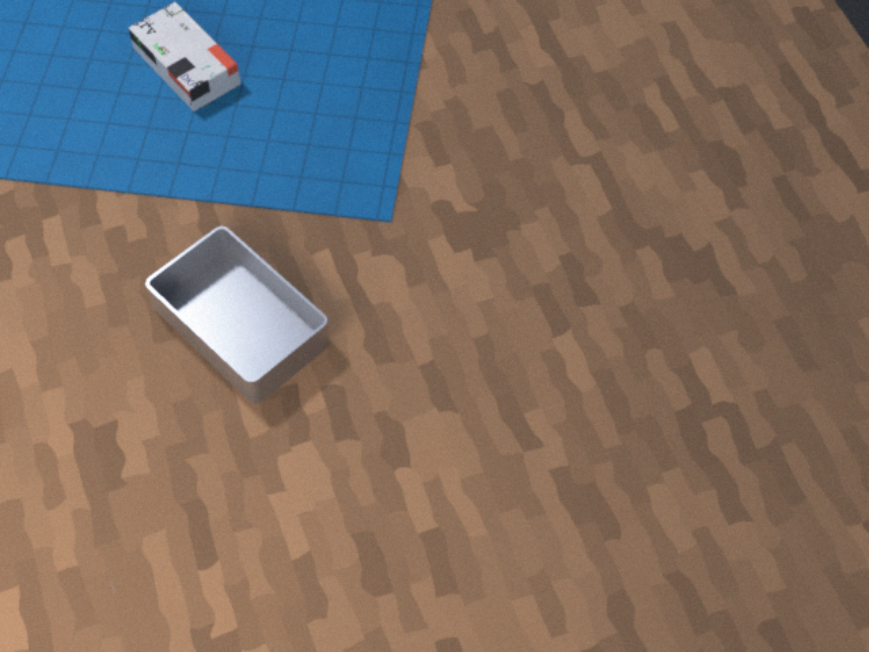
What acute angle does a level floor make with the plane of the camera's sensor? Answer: 32°
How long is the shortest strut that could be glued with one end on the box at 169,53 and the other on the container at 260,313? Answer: 0.125m
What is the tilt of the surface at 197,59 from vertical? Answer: 90°
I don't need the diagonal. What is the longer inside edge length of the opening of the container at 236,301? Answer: 0.103m
